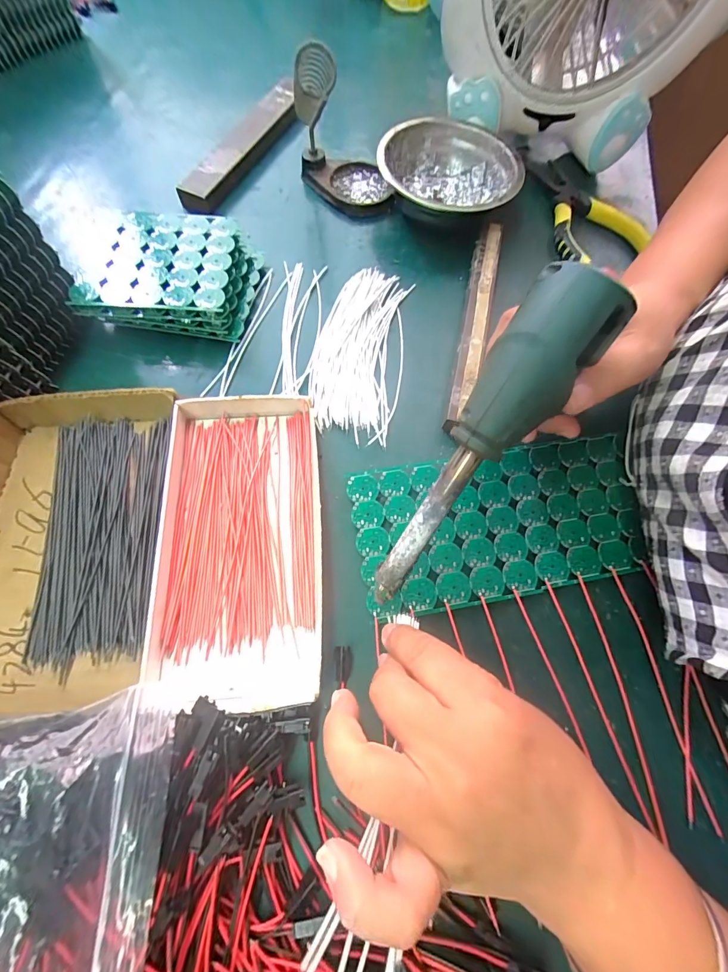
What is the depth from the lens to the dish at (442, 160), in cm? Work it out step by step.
Opposite edges: (377, 166), (524, 166)
Physical size across the view ≈ 13.4 cm
Size in pixels = 524 − 377 = 147 px
Focal length ≈ 390 px
Depth = focal length × physical size / size in pixels = 390 × 13.4 / 147 = 35.6 cm
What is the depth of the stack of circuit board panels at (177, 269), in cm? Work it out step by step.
Opposite edges: (83, 255), (260, 280)
Physical size across the view ≈ 14.1 cm
Size in pixels = √((260 − 83)² + (280 − 255)²) = 179 px
Depth = focal length × physical size / size in pixels = 390 × 14.1 / 179 = 30.7 cm
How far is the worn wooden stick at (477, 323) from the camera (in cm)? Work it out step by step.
Opposite edges: (489, 224), (457, 418)
Physical size across the view ≈ 15.8 cm
Size in pixels = √((489 − 457)² + (418 − 224)²) = 197 px
Depth = focal length × physical size / size in pixels = 390 × 15.8 / 197 = 31.3 cm
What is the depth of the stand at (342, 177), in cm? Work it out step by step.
Opposite edges: (301, 45), (377, 214)
Physical size across the view ≈ 15.8 cm
Size in pixels = √((377 − 301)² + (214 − 45)²) = 185 px
Depth = focal length × physical size / size in pixels = 390 × 15.8 / 185 = 33.3 cm
